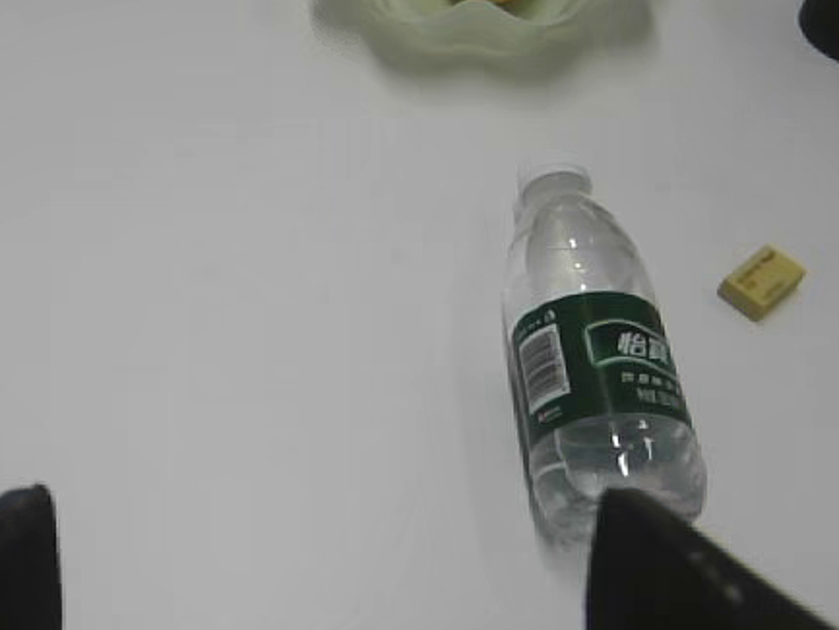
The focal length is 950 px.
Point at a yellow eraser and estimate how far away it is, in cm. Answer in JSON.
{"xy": [770, 276], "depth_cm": 43.0}
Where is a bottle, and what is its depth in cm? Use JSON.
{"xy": [593, 375], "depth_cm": 34.8}
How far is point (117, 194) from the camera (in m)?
0.481
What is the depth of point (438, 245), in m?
0.458
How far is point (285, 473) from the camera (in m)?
0.385
